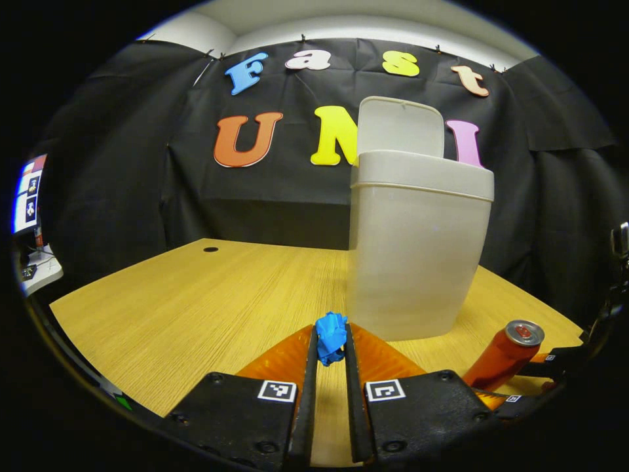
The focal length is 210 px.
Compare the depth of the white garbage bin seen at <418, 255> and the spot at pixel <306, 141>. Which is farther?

the spot at pixel <306, 141>

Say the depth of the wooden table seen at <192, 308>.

29.6 cm

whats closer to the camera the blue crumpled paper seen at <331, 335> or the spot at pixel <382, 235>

the blue crumpled paper seen at <331, 335>

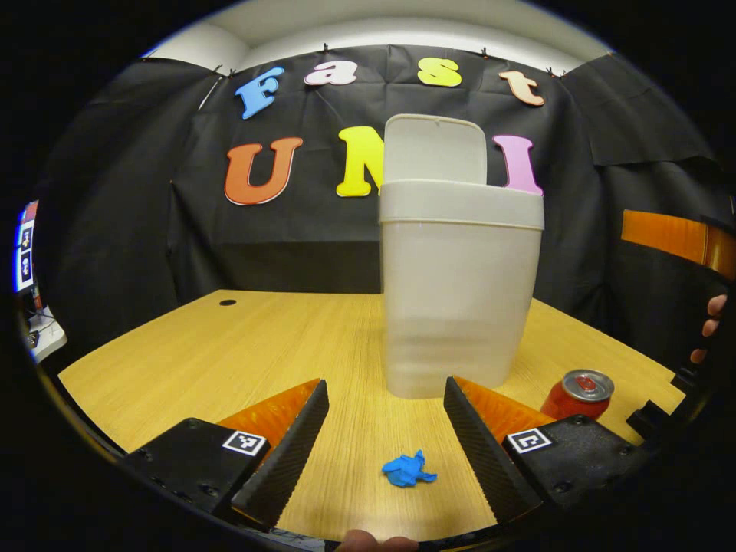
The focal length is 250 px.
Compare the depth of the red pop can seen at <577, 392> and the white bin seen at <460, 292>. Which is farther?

the white bin

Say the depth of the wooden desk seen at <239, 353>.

35.7 cm

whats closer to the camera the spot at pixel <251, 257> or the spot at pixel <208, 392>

the spot at pixel <208, 392>

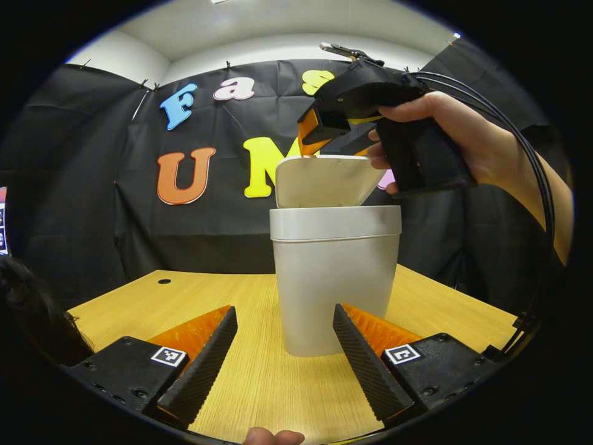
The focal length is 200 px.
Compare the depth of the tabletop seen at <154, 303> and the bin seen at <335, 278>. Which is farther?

the tabletop

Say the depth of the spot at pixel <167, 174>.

69.1 cm

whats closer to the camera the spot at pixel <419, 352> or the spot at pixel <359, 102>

the spot at pixel <419, 352>

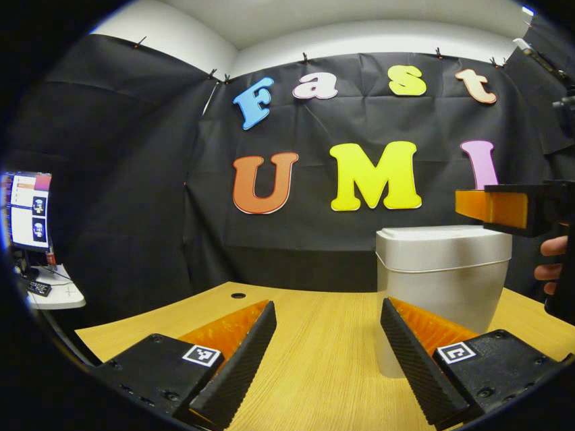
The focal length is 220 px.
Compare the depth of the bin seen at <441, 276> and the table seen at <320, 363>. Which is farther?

the table

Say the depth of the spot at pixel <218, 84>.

93.8 cm

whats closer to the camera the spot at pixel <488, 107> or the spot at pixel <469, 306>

the spot at pixel <469, 306>

